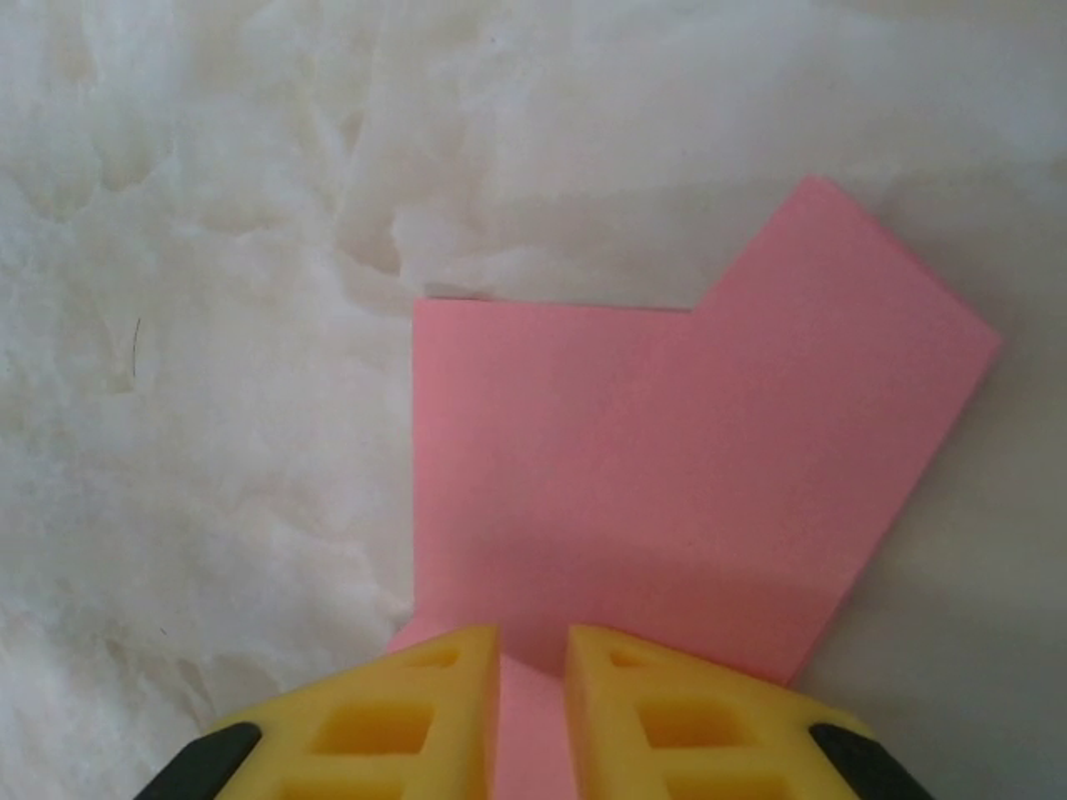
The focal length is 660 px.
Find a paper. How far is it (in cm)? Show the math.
Position in the image: (736, 454)
Endpoints: (617, 312), (791, 676)
Size in the image = sqrt((791 - 617)^2 + (676 - 312)^2) = 403 px
Real size: about 4.8 cm
Distance = focal length * real size / size in the image = 660 * 4.8 / 403 = 7.9 cm
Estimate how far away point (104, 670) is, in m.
0.18
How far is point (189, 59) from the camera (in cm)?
11.6
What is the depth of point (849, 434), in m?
0.07
